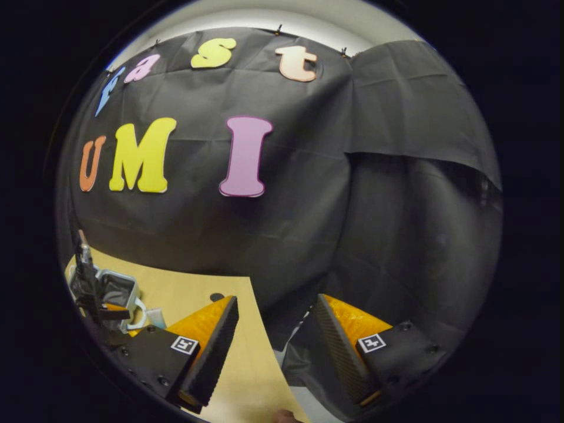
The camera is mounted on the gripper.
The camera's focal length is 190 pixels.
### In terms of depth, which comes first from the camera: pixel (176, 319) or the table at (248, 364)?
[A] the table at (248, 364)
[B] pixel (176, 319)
A

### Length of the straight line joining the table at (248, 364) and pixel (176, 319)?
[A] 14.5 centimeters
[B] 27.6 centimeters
B

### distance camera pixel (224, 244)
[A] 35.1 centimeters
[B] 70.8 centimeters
B

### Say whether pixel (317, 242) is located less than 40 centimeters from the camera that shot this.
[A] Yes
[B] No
B

